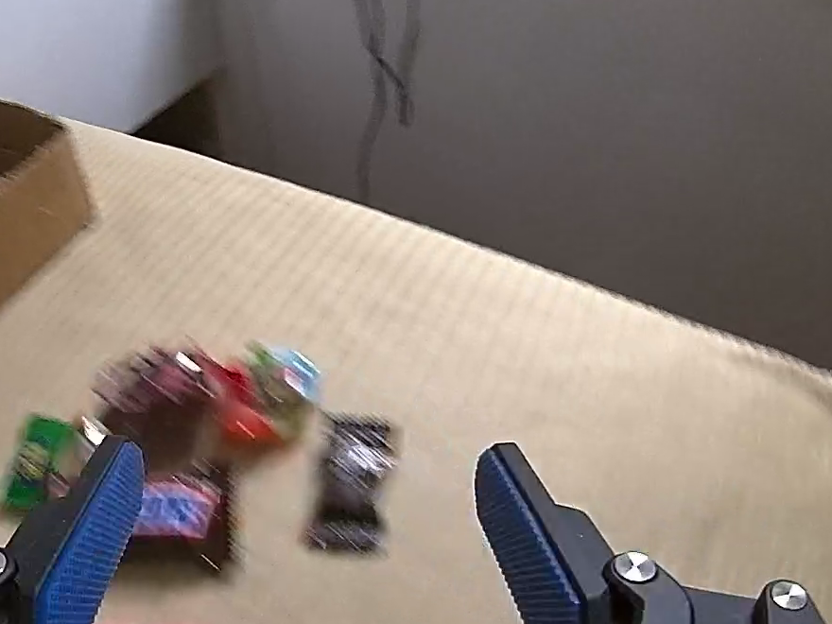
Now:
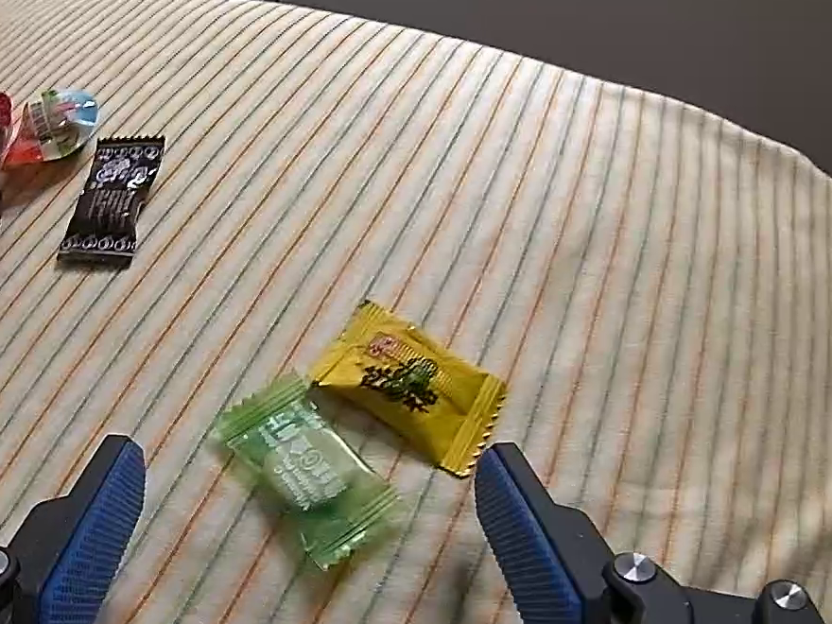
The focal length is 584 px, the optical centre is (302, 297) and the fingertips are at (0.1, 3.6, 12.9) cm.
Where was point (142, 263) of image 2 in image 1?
[393, 549]
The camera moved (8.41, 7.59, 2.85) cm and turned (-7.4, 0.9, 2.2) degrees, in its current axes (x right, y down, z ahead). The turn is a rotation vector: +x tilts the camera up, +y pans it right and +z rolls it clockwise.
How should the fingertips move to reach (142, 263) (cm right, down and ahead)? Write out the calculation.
Same point in image 1: (393, 549)
Lens distortion: large, but it has little effect on this depth
With the camera's turn undone = (393, 549) rotated by (7.4, -0.9, -2.2) degrees = (388, 460)
Parallax in x = 388 - 142 = 246 px
Pixels from centre = 388 - 302 = 86 px
Depth = (focal length · move right - pixels from centre · move ahead) / parallax = (584 · 8.41 - 86 · 2.85) / 246 = (4911.44 - 245.1) / 246 = 4666.34 / 246 = 19.0 cm
Right of the camera = (x - centre x) · depth / focal length = (142 - 302) · 19.0 / 584 = -5.2 cm
Down from the camera = (y - centre y) · depth / focal length = (263 - 297) · 19.0 / 584 = -1.1 cm
Offset = (right, down, depth) - fingertips = (-5.2, -1.1, 19.0) - (0.1, 3.6, 12.9) = (-5.3, -4.7, 6.1) cm
If I closed now, would that point be between the fingertips? no
